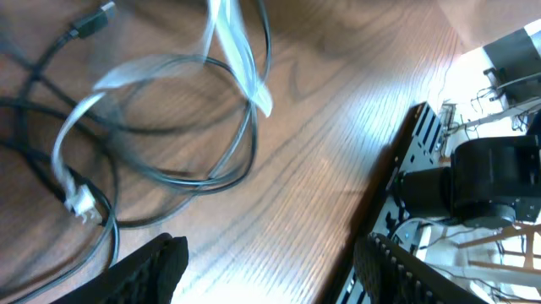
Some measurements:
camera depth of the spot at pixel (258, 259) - 26.8 cm
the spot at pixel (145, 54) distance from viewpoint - 25.4 cm
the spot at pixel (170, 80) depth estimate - 26.1 cm
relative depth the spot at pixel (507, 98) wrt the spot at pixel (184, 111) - 288.1 cm
